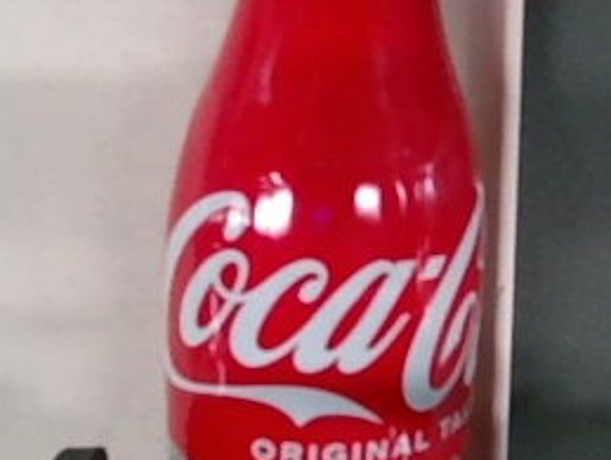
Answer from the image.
**Question:** Is the spot at 531,293 further away from the camera than the spot at 411,364? Return a boolean.
**Answer:** true

**Question:** i need the depth for the spot at 279,145
(in millimeters) Roughly is fine. Spell it out.
**Answer:** one hundred thirty-four millimetres

**Question:** Depth reading at the spot at 121,425, in millimeters? Roughly is fine. Spell it out.
**Answer:** one hundred ninety-seven millimetres

**Question:** How far back from the lens is the spot at 515,388, in millimeters? Roughly is fine. Spell it out.
**Answer:** one hundred eighty-seven millimetres

